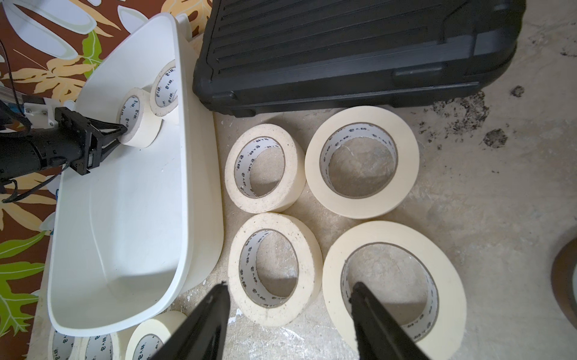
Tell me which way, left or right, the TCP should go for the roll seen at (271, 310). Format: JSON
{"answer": "left"}
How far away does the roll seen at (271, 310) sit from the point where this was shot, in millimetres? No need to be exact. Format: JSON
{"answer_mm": 225}
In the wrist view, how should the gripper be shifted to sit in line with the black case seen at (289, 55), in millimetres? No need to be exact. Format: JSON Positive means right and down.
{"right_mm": 1, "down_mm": -103}
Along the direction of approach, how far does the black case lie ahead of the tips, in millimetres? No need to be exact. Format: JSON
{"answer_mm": 207}
